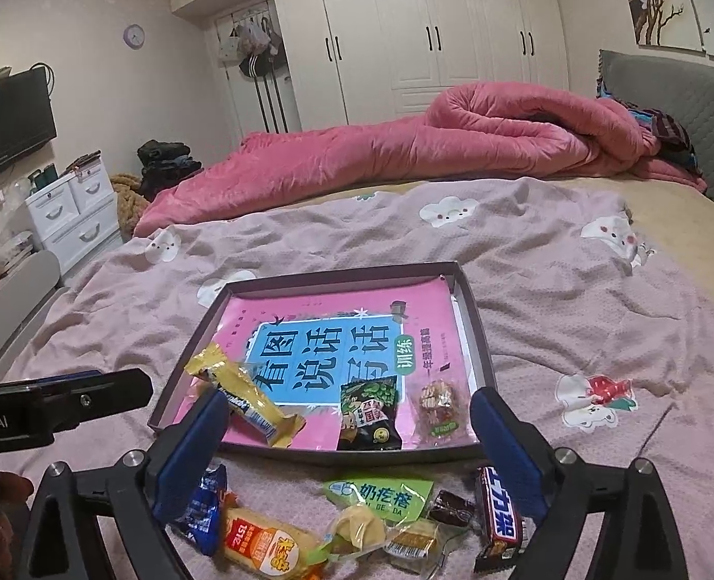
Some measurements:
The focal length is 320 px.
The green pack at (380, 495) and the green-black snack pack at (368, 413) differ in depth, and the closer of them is the green pack.
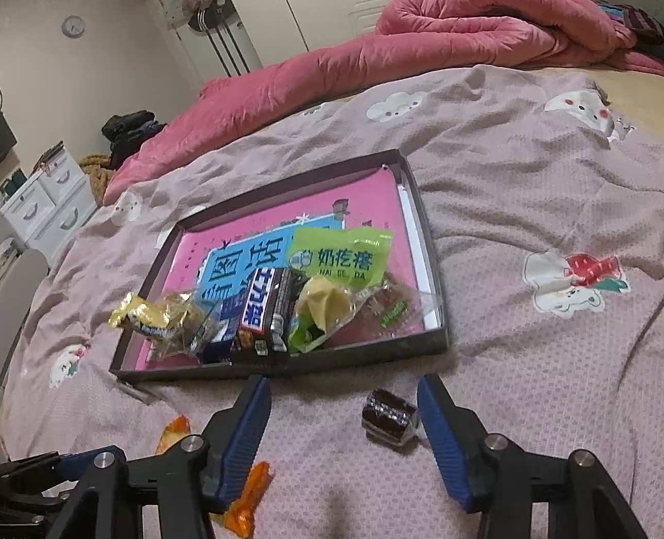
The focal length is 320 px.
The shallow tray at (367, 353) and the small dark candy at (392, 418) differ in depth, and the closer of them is the small dark candy.
